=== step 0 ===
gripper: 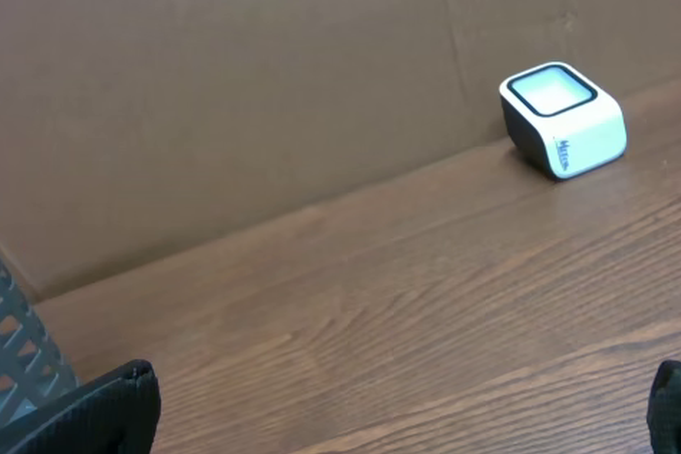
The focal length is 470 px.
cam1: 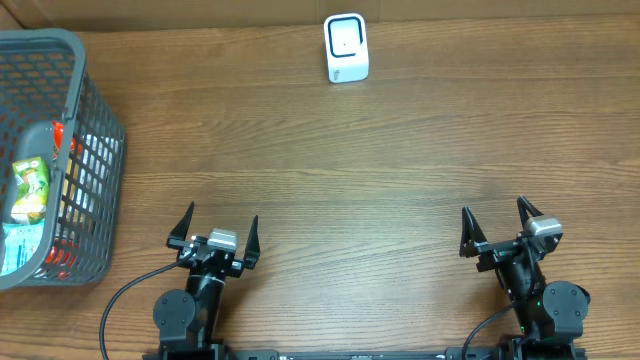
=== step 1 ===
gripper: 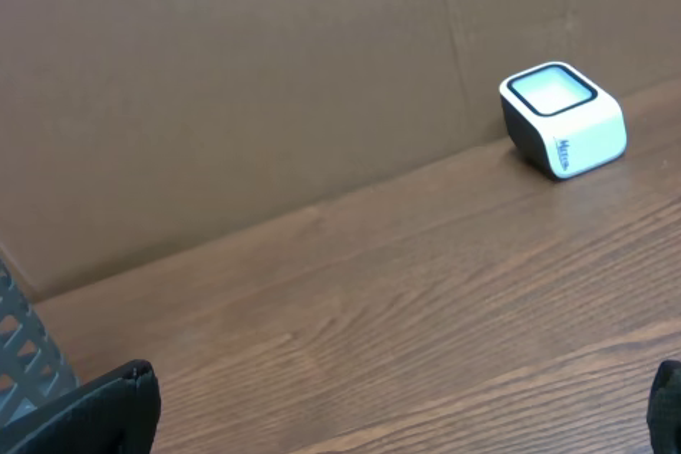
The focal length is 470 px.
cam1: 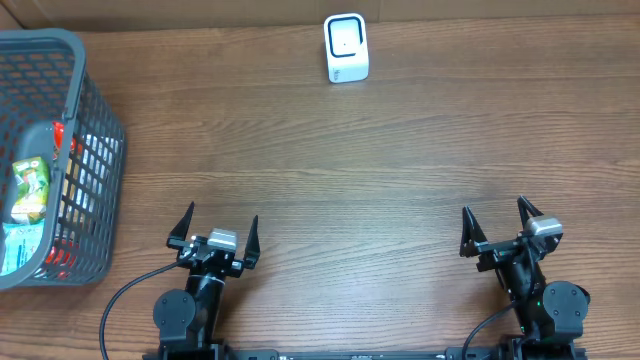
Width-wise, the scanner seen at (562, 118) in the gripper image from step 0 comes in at 0.113m.
